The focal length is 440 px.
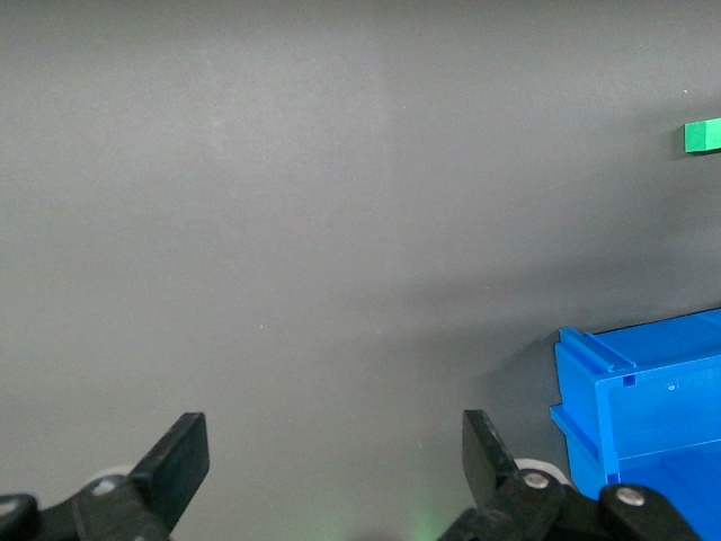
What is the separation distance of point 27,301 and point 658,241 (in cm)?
85.0

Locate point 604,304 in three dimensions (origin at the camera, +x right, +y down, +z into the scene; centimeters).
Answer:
(32.8, 4.0, 59.2)

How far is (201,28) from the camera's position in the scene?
515mm

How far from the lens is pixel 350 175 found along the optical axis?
55.3cm

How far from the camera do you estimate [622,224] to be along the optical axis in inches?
22.40

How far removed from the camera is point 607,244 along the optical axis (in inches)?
22.60

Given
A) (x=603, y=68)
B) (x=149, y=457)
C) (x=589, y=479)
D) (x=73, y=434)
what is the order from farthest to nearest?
1. (x=73, y=434)
2. (x=589, y=479)
3. (x=603, y=68)
4. (x=149, y=457)

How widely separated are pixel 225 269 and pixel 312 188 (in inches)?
6.21

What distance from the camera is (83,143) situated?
542mm

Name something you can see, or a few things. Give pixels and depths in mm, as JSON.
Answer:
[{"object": "green cube", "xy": [703, 135], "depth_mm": 522}]

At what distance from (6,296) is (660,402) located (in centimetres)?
92.3

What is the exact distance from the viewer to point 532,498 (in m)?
0.099

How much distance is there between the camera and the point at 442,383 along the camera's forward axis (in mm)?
616

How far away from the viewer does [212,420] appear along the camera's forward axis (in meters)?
0.626

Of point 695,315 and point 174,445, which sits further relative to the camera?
point 695,315

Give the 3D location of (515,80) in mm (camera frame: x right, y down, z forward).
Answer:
(185, -238, 530)

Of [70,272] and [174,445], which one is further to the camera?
[70,272]

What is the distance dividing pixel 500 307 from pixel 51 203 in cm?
60.5
